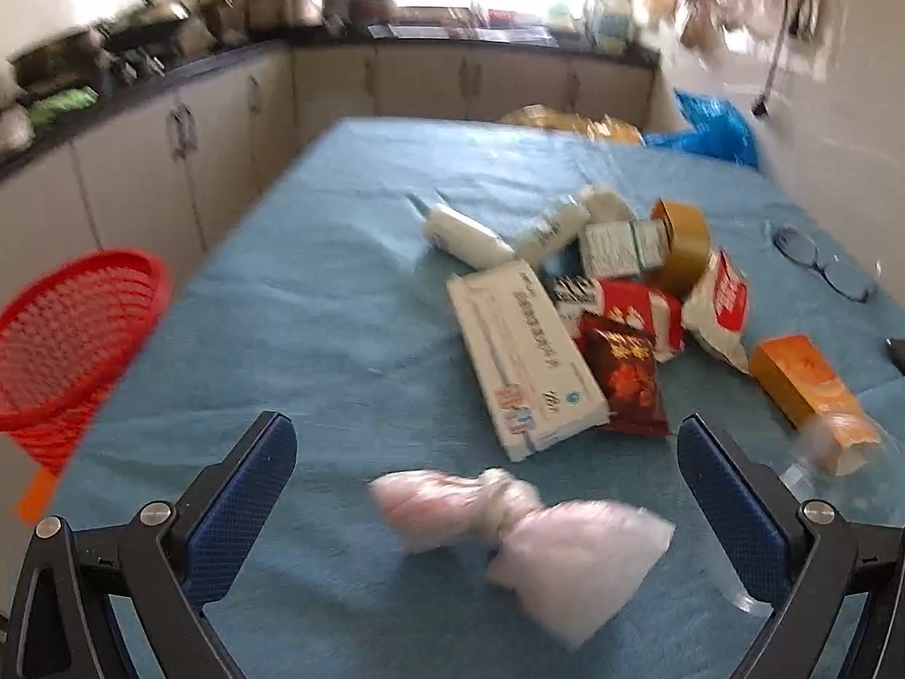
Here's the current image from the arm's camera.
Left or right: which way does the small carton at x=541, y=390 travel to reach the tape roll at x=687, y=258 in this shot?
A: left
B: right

B

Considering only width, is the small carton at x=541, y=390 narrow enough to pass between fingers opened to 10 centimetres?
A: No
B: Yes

B

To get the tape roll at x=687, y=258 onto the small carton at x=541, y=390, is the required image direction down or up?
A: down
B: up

A

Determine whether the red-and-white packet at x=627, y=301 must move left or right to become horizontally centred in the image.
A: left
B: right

A

